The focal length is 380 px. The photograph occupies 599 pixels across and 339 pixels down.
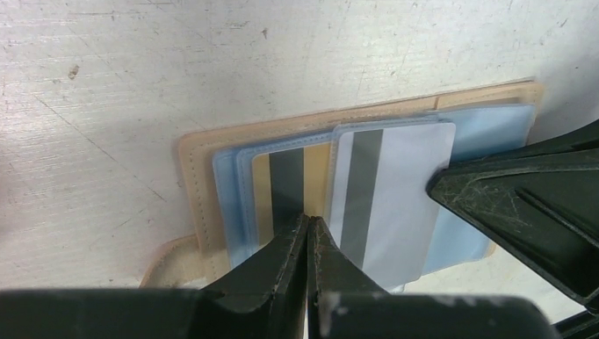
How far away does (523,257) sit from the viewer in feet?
0.504

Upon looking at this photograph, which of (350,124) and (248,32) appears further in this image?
(350,124)

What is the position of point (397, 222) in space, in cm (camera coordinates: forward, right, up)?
(17.5, 4.6, -2.5)

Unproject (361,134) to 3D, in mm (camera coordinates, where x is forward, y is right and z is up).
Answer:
(145, 24, 13)

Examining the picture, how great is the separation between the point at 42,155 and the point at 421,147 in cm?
13.4

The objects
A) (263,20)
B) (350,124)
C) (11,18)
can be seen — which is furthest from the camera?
(350,124)

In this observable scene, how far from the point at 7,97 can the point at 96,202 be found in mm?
39

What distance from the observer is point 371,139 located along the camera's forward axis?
148 millimetres

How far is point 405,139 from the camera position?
0.502ft

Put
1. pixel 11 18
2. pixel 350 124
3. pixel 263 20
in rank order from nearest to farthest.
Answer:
1. pixel 11 18
2. pixel 263 20
3. pixel 350 124

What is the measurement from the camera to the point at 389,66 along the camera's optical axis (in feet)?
0.461

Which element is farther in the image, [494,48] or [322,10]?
[494,48]

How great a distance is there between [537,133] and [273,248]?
0.161m

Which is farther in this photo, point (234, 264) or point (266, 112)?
point (234, 264)

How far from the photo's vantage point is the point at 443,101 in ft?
0.513

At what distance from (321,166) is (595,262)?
0.120 metres

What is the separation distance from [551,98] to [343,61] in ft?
0.389

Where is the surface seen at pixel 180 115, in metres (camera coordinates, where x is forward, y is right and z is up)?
(0.123, -0.038, 0.017)

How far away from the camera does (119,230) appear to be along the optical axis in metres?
0.136

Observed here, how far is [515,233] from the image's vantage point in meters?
0.155

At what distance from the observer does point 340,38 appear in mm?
129

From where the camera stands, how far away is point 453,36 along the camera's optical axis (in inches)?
5.65

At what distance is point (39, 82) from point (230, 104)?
5.2 cm
